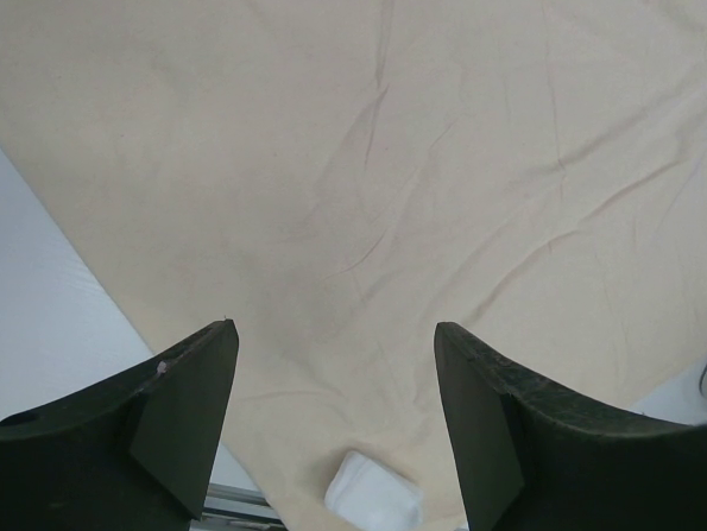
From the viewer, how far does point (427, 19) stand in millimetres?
316

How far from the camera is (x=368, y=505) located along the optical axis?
0.363 metres

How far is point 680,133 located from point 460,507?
0.372m

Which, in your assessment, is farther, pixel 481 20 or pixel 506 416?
pixel 481 20

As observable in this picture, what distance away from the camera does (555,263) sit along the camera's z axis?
1.255ft

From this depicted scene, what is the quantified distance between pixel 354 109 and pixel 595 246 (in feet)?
0.760

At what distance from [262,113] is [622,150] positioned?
283mm

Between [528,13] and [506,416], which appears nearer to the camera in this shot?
[506,416]

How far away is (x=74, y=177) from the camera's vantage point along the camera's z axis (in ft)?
0.950

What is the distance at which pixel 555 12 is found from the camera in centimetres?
33.5

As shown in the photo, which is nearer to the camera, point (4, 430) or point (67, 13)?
point (4, 430)

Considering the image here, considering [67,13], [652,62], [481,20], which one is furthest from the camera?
[652,62]

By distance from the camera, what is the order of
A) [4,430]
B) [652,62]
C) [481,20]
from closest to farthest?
1. [4,430]
2. [481,20]
3. [652,62]

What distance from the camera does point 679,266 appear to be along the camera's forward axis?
412 mm

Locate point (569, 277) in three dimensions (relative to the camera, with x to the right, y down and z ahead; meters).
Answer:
(0.182, 0.010, 0.389)

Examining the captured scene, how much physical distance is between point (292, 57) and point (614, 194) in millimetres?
276

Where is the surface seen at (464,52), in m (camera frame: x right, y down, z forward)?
(0.077, -0.148, 0.327)

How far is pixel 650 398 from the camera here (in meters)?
0.444

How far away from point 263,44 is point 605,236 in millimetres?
306

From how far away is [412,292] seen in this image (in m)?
0.360

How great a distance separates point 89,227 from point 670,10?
0.446 metres

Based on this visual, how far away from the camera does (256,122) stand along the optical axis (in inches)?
12.07

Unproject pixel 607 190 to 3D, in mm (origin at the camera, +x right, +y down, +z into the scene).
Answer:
(207, -61, 378)
